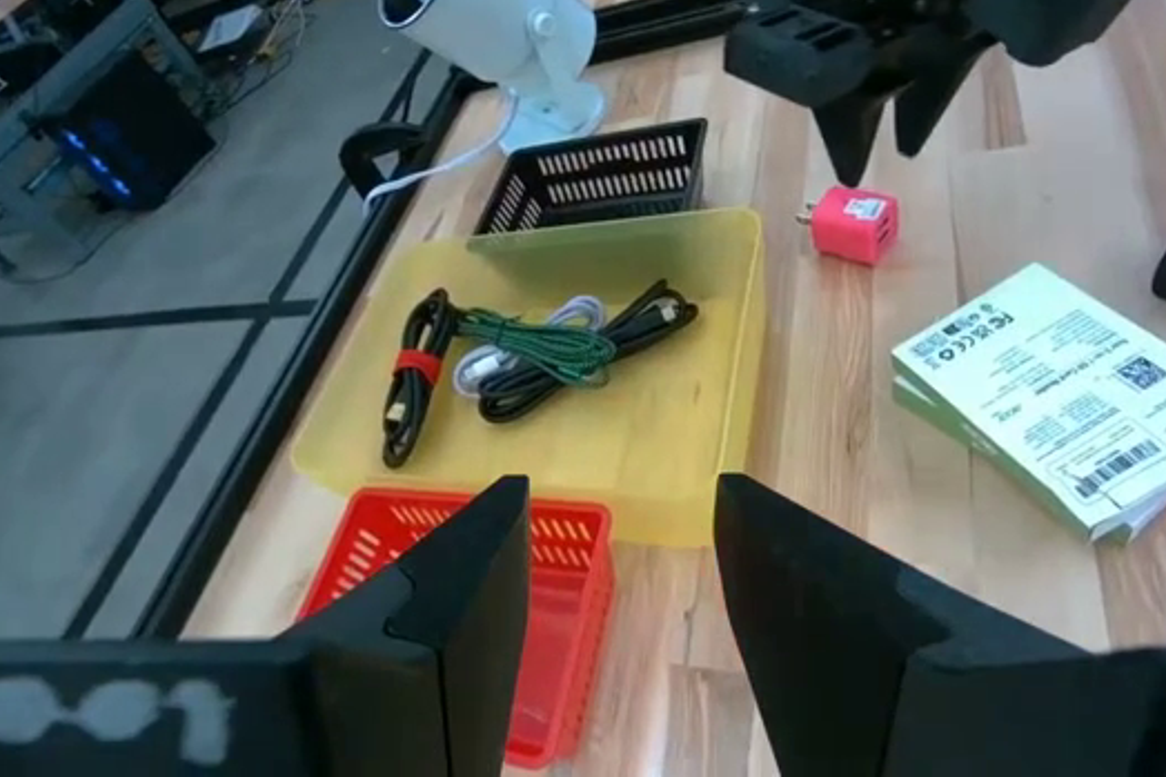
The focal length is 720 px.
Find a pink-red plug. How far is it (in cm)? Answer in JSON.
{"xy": [853, 219], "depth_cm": 41.3}
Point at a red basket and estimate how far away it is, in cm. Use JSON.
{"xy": [392, 517], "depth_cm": 39.3}
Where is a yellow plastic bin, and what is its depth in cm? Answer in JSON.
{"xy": [630, 444], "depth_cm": 41.3}
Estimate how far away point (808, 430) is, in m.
0.379
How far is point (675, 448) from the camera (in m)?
0.400
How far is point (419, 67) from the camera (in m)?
2.898
